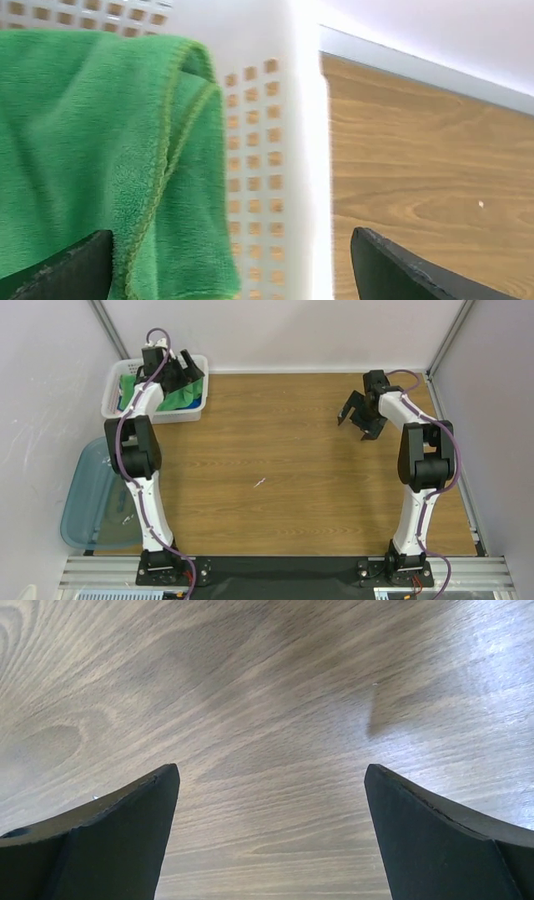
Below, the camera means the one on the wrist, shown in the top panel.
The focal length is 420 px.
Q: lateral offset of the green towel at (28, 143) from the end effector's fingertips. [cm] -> 7.7 cm left
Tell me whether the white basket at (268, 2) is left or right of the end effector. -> Right
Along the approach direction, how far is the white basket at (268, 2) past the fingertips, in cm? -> 9.2 cm
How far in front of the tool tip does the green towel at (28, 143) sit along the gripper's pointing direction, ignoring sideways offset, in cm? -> 3.4 cm
